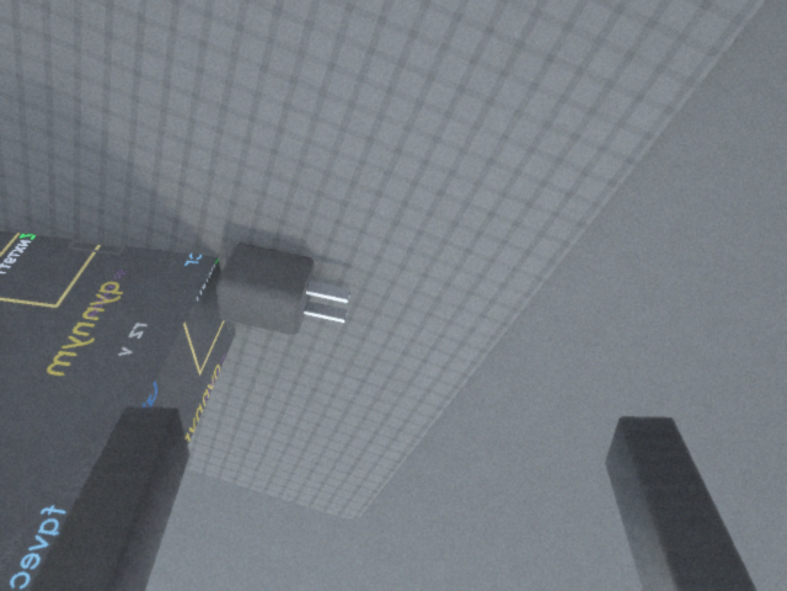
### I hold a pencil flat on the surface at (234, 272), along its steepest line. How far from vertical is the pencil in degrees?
1

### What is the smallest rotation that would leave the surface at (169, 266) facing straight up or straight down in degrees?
90

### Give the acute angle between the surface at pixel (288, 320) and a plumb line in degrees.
88

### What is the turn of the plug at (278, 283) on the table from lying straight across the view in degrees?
8

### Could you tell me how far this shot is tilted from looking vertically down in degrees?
46

